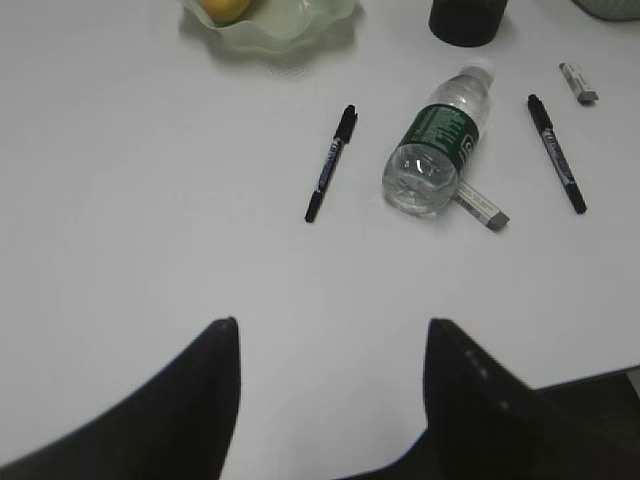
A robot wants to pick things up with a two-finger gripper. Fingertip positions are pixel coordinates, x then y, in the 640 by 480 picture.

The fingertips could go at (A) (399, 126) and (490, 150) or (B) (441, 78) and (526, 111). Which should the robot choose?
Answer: A

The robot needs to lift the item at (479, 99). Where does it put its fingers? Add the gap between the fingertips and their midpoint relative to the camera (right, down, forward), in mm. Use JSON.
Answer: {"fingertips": [[413, 108], [493, 141]], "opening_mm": 78, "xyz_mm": [120, -89, 447]}

